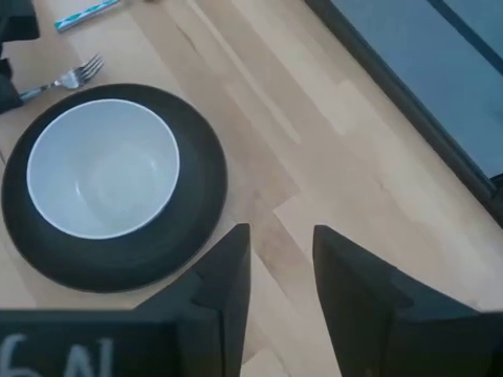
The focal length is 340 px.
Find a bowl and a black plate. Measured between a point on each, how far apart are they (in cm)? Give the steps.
Bowl: pixel (104, 158), depth: about 40.0 cm
Black plate: pixel (113, 265), depth: about 35.8 cm
Gap across the image: about 12.0 cm
Depth gap = 40.0 - 35.8 = 4.2 cm
Total distance = sqrt(gap across the image^2 + depth gap^2) = sqrt(12.0^2 + 4.2^2) = 12.7 cm
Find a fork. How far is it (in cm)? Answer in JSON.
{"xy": [77, 78], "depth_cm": 45.6}
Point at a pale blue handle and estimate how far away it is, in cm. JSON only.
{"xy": [62, 25], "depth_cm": 47.3}
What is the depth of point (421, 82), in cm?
152.1
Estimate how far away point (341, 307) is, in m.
0.08
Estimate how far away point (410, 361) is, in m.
0.05
